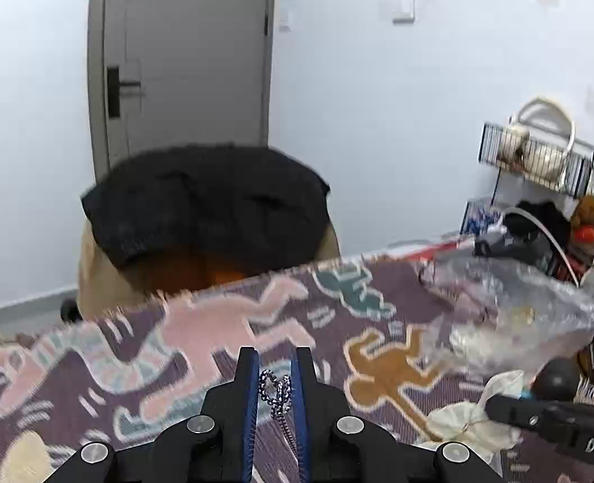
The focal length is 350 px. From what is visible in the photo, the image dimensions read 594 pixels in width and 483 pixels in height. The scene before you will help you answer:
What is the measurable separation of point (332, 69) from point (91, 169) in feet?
3.656

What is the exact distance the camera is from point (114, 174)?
0.586 metres

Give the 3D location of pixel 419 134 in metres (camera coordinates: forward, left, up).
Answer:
(1.007, -0.388, 0.339)

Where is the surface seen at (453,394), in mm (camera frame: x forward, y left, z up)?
(356, -192, -179)

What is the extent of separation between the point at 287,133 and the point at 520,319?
141.9 cm

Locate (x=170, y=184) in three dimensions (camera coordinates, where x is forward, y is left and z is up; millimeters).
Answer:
(587, 225, 105)

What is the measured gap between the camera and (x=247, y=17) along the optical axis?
142.9cm

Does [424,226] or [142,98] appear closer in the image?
[424,226]

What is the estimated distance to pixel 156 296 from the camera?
59.1 centimetres

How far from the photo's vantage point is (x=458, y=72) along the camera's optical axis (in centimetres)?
83.1

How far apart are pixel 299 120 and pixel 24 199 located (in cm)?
130.0

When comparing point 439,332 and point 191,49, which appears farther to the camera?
point 191,49

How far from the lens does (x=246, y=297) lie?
0.453m

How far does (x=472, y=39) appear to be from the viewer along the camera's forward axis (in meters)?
0.756

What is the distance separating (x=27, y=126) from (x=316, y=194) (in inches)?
50.40

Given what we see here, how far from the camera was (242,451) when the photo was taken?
69 millimetres

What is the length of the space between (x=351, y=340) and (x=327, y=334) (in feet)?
0.111

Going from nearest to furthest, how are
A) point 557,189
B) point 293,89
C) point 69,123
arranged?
point 557,189, point 69,123, point 293,89

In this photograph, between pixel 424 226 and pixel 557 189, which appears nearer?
pixel 557 189

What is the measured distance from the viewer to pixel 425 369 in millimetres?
394

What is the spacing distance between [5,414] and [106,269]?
31.3cm

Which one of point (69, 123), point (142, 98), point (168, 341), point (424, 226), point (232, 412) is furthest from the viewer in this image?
point (142, 98)

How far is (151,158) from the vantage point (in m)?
0.623
